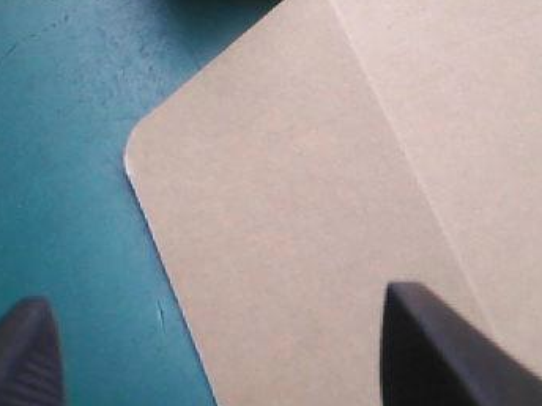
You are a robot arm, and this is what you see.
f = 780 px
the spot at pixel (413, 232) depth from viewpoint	29 cm.
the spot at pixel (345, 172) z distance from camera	30 cm.
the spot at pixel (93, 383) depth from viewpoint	27 cm.
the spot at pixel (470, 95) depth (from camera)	31 cm.
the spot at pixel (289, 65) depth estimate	31 cm.
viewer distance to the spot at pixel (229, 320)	28 cm.
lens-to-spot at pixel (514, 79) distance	31 cm.
